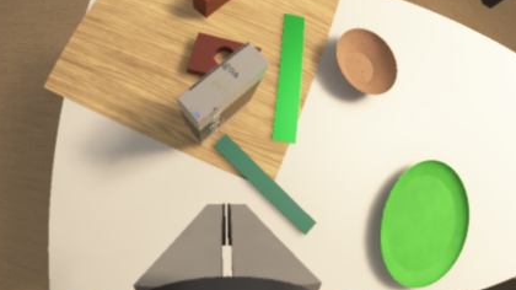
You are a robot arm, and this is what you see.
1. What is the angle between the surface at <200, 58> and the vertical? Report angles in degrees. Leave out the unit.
90
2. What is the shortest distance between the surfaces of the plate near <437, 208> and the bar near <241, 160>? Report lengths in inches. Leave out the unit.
3.7
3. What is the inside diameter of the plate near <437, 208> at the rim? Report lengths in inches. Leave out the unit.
7.7
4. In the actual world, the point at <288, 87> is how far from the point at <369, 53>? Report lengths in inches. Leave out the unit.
5.8
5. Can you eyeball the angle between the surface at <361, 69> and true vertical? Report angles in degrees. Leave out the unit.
90
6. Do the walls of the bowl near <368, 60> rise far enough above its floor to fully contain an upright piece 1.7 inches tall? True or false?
false
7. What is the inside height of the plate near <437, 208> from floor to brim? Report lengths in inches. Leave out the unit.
0.6
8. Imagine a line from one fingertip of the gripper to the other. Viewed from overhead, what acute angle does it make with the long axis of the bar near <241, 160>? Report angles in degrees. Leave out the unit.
45
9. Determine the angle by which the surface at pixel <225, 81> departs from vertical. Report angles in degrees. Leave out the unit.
90
